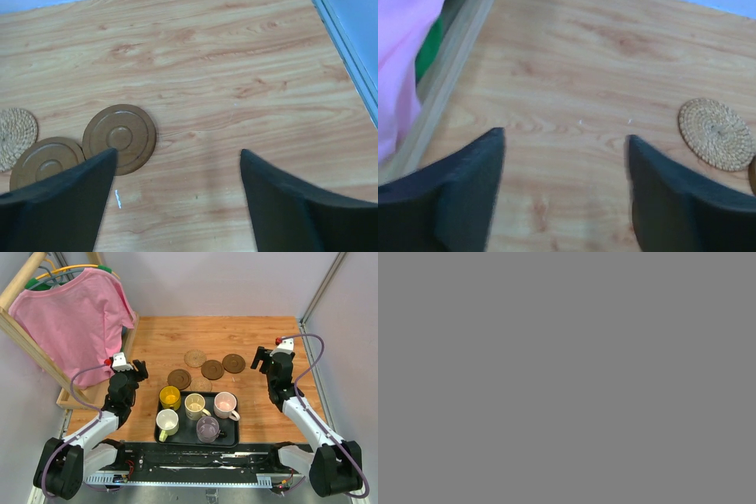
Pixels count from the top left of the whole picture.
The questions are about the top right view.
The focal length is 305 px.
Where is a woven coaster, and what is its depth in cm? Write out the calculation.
Location: (715, 134)
Endpoints: (686, 102), (747, 167)
Size in the image = √((747 − 686)² + (167 − 102)²) = 89 px
Actual size ≈ 10.8 cm
Distance = focal length × actual size ÷ size in the image = 305 × 10.8 ÷ 89 = 37.0 cm
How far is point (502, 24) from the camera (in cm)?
42.4
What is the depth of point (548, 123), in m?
0.349
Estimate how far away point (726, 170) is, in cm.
36.6
